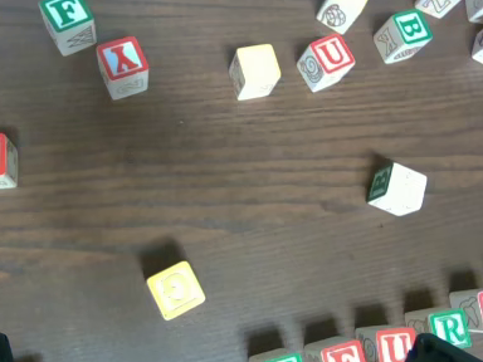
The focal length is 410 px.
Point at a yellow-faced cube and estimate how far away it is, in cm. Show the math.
Position in the image: (176, 292)
Edge pixels: (165, 269), (186, 310)
Size in the image = sqrt((186 - 165)^2 + (310 - 269)^2) = 46 px
True size ≈ 3.0 cm
Depth = focal length * true size / size in the image = 410 * 3.0 / 46 = 26.7 cm
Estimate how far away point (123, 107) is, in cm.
32.2
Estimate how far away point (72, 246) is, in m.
0.294
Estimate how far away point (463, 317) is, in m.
0.299
